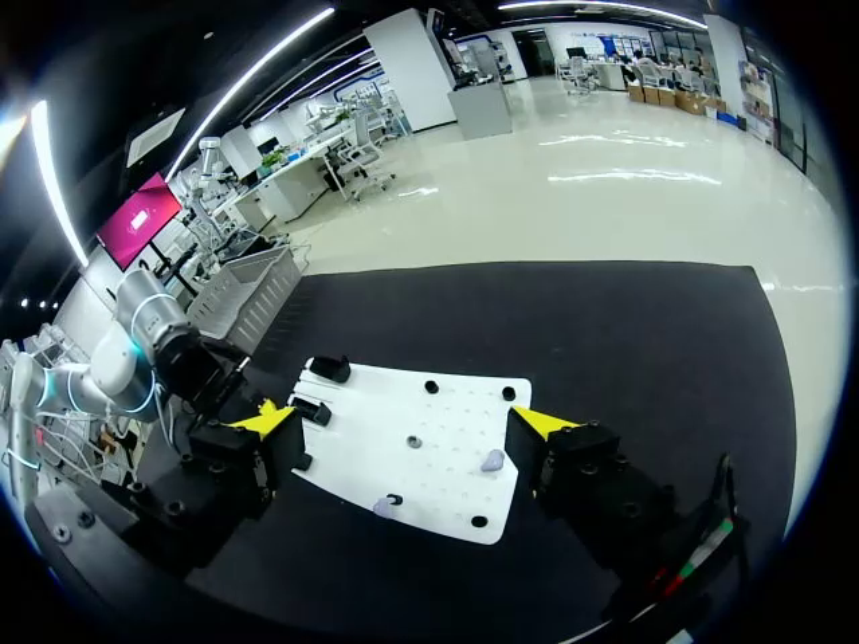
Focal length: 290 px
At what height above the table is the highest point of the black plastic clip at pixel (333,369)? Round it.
about 0.04 meters
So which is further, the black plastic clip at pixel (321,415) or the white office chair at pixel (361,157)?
the white office chair
